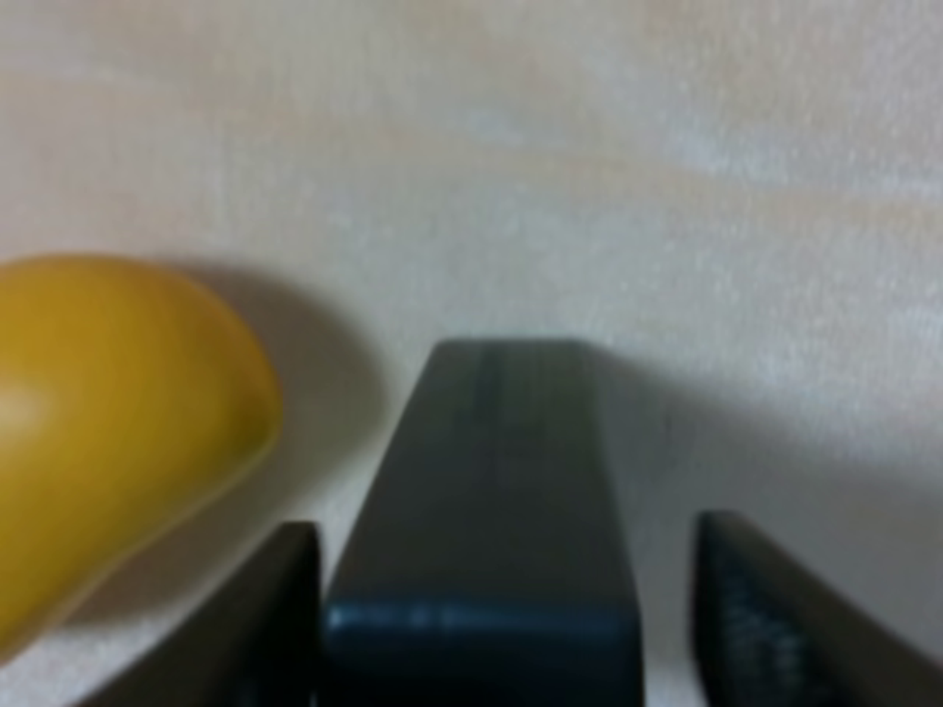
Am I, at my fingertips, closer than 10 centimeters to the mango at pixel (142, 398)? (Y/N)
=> Y
